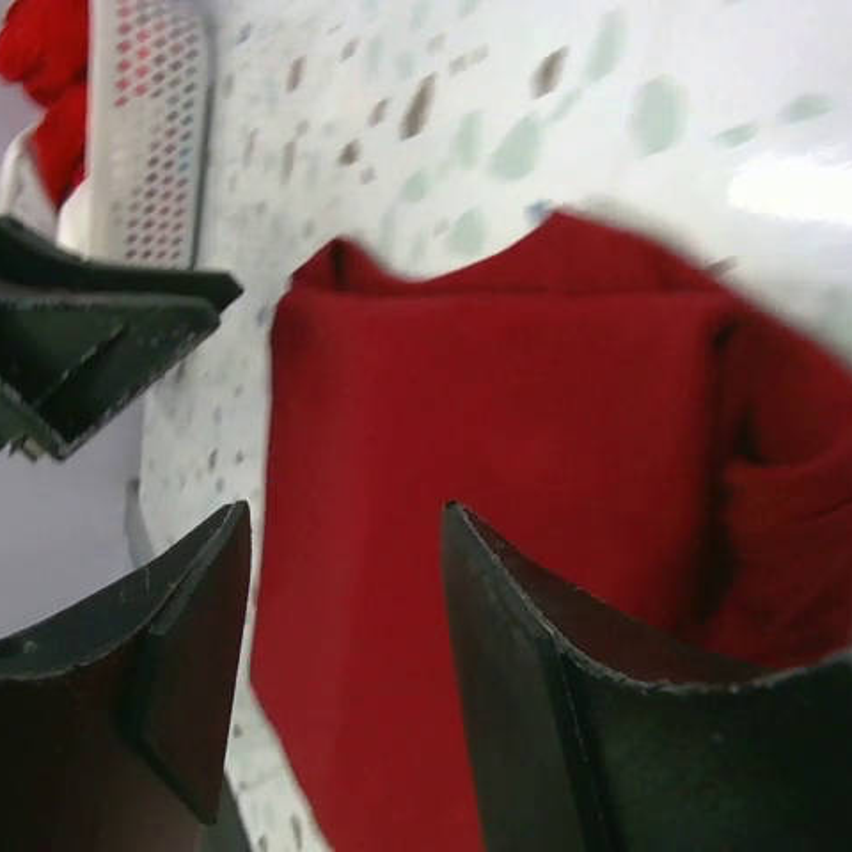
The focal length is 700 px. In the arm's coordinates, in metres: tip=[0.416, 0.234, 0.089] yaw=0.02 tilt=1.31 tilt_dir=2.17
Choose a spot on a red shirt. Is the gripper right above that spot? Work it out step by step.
Red shirt: pixel (513, 462)
Spot straight below the gripper: (565, 514)
Error right in the image ≈ -0.021 m
Error up in the image ≈ 0.013 m
Image right, in the arm's axes = (cos(yaw), sin(yaw)) = (cos(0.02), sin(0.02)) = (1.000, 0.020)
Image up, in the arm's axes = (-sin(yaw), cos(yaw)) = (-0.020, 1.000)
Move = error right × image right + error up × image up = -0.021 × (1.000, 0.020) + 0.013 × (-0.020, 1.000) = (-0.021, 0.013) m
Target = tip + move = (0.416, 0.234) + (-0.021, 0.013) = (0.395, 0.247) m
Length of the move = √((-0.021)² + 0.013²) = 0.025 m
Lined up (within 0.02 m)? 0.025 ≥ 0.02, so no
